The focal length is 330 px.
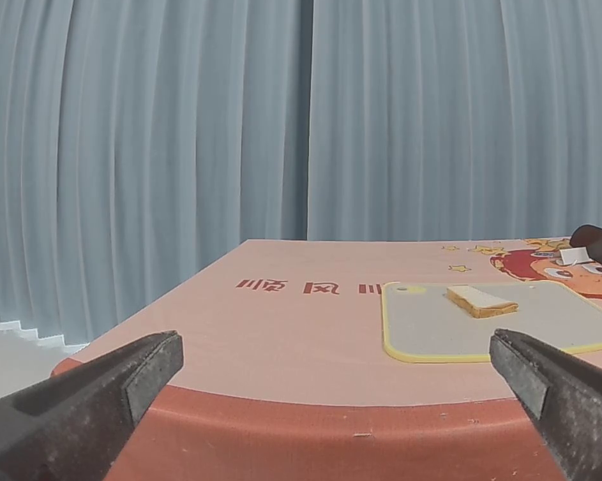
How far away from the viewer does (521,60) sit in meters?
1.053

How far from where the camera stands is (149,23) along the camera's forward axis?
4.003 feet

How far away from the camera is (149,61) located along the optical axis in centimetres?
124.6

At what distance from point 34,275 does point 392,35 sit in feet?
6.916

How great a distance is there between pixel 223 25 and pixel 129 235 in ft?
3.277

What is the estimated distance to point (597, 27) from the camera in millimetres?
955

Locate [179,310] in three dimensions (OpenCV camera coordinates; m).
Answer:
(-0.140, 0.084, 0.381)

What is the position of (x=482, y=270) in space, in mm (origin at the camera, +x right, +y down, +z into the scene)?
(296, 57, 510)

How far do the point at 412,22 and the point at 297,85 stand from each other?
1.733ft

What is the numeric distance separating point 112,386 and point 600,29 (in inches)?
74.47

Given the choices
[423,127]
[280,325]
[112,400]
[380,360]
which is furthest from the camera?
[423,127]

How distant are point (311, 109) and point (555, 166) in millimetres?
1008

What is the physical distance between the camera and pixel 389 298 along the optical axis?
41.0 centimetres

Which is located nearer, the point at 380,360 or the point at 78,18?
the point at 380,360

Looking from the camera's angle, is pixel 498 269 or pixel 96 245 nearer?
pixel 498 269

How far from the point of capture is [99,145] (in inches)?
53.53

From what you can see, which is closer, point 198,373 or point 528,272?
point 198,373

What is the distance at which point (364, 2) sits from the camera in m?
1.068

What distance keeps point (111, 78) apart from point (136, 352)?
5.361 ft

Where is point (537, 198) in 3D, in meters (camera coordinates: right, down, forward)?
(0.952, -0.140, 1.159)

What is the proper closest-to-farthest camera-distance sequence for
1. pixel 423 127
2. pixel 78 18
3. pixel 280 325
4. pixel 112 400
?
1. pixel 112 400
2. pixel 280 325
3. pixel 423 127
4. pixel 78 18

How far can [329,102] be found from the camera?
1178 mm

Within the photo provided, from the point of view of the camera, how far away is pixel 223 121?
1.253 m
